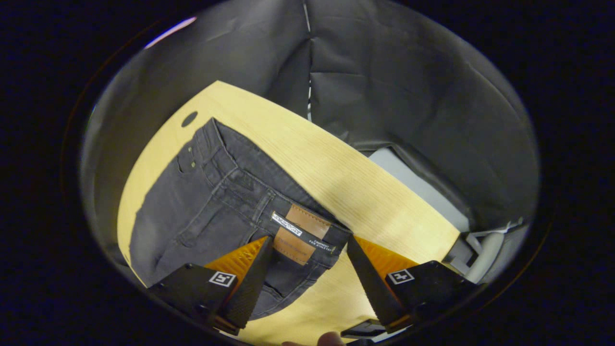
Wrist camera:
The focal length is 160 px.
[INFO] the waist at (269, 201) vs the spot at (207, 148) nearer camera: waist at (269, 201)
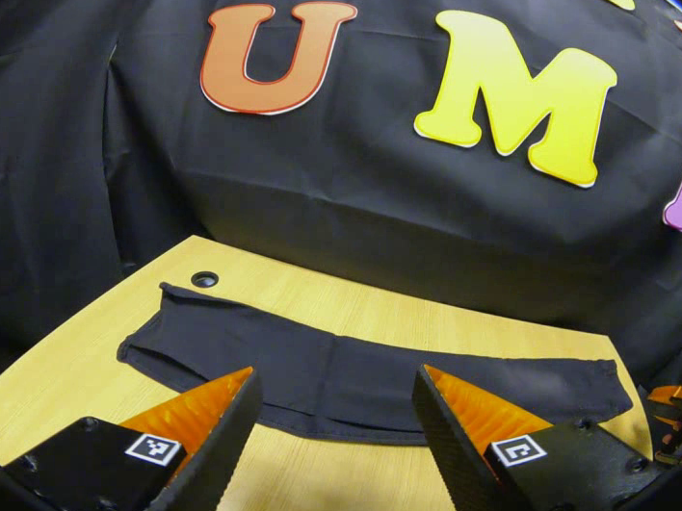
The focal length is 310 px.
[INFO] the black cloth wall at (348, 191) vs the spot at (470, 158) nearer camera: spot at (470, 158)
